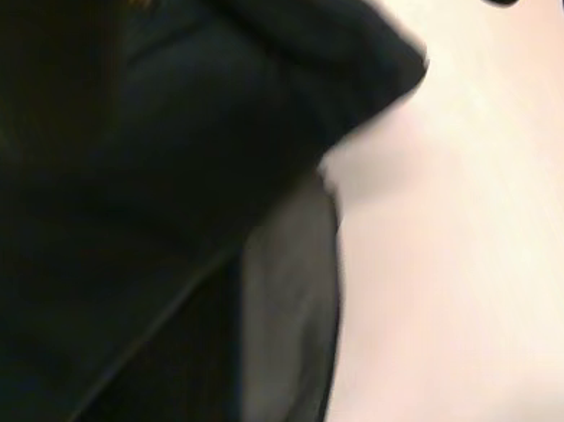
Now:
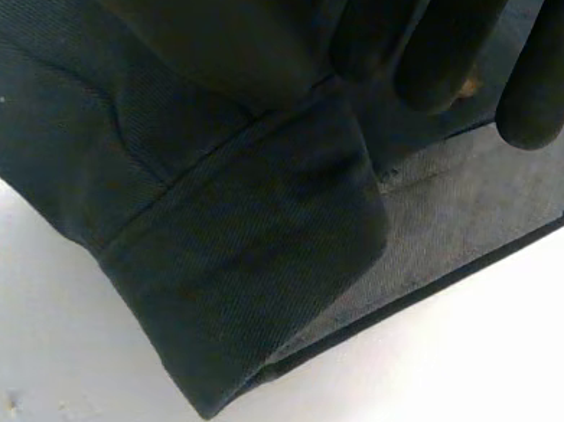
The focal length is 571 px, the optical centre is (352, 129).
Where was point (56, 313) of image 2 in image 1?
out of view
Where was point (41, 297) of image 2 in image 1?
out of view
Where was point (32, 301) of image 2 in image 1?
out of view
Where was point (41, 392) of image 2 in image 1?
out of view
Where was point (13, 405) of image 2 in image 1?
out of view
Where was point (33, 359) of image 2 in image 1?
out of view
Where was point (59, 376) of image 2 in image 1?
out of view
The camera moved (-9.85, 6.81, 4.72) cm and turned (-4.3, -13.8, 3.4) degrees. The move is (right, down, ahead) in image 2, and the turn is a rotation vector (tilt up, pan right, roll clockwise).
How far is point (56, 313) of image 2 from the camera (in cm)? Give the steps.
Same point in image 1: out of view, so can't triangulate
Estimated depth ≈ 13.9 cm
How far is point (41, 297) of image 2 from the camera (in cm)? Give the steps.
Same point in image 1: out of view, so can't triangulate
Estimated depth ≈ 13.9 cm
